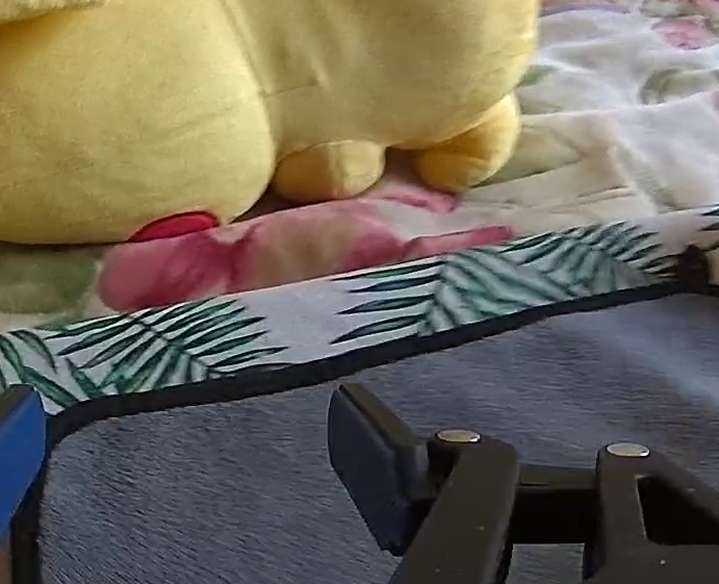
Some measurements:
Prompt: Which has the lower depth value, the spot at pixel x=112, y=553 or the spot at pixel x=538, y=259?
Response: the spot at pixel x=112, y=553

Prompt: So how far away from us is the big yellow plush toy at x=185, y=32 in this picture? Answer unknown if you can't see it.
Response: 34.8 centimeters

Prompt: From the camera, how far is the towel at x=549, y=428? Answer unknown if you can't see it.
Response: 25.2 centimeters

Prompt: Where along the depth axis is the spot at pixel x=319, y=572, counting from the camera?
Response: 20.4 centimeters

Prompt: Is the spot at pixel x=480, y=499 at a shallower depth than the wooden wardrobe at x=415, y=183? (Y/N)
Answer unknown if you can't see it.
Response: unknown

